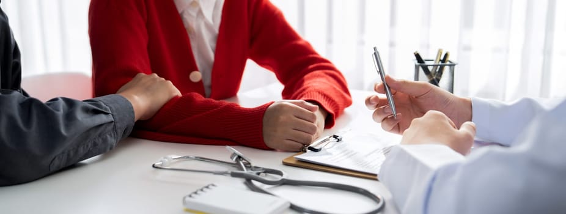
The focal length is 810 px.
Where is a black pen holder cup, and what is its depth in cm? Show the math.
Pixel: (433, 71)
Edges: (414, 67), (453, 78)
Size in pixels = sqrt((453 - 414)**2 + (78 - 67)**2) = 41 px
Real size ~ 8.7 cm
Depth = focal length * real size / size in pixels = 810 * 8.7 / 41 = 171.9 cm
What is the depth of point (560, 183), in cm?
100.3
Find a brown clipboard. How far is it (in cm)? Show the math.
Pixel: (326, 169)
Edges: (283, 159), (377, 177)
Size in pixels = sqrt((377 - 283)**2 + (177 - 159)**2) = 96 px
Real size ~ 15.9 cm
Depth = focal length * real size / size in pixels = 810 * 15.9 / 96 = 134.2 cm
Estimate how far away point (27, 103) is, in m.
1.303
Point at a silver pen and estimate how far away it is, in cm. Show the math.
Pixel: (382, 76)
Edges: (373, 47), (396, 118)
Size in pixels = sqrt((396 - 373)**2 + (118 - 47)**2) = 75 px
Real size ~ 13.6 cm
Depth = focal length * real size / size in pixels = 810 * 13.6 / 75 = 146.9 cm
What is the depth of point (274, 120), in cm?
148.5
